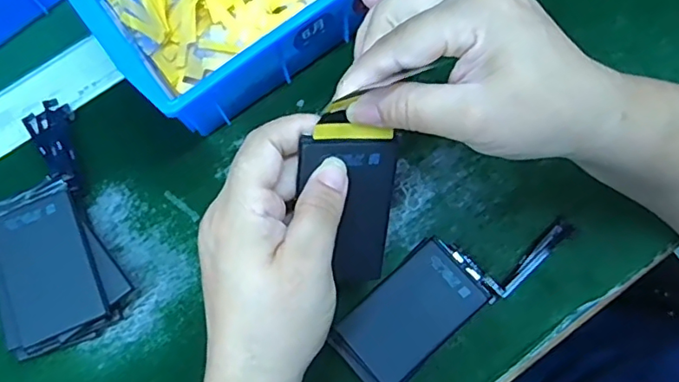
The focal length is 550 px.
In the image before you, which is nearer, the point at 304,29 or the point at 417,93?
the point at 417,93

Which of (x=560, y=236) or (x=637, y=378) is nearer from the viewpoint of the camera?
(x=637, y=378)

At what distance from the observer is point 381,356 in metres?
0.30

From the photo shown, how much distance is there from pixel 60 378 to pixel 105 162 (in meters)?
0.13

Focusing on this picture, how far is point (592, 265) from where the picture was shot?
32.3 centimetres

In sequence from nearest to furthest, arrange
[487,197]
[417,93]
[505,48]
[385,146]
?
[505,48] → [417,93] → [385,146] → [487,197]

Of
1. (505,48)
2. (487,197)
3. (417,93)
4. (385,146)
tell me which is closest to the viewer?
(505,48)

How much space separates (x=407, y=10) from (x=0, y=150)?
0.908ft

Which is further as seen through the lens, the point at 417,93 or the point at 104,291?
the point at 104,291

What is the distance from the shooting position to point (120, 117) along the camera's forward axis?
365mm

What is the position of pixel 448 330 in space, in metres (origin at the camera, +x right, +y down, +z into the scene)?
(0.061, 0.078, 0.303)

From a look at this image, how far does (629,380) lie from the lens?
26.0 centimetres

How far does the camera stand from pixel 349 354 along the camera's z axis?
11.96 inches

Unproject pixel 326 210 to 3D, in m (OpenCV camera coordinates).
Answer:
(-0.006, 0.008, 0.233)

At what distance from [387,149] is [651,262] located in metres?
0.19

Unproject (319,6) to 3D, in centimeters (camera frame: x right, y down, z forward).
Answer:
(-1.2, -10.9, 32.6)

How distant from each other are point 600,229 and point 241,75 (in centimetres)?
23.5

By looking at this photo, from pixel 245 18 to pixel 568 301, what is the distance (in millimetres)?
259

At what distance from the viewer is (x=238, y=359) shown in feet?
0.70

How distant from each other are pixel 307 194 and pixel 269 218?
0.93 inches

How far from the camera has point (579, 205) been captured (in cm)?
32.9

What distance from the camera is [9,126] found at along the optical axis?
0.36 meters

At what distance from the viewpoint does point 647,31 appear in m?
0.36
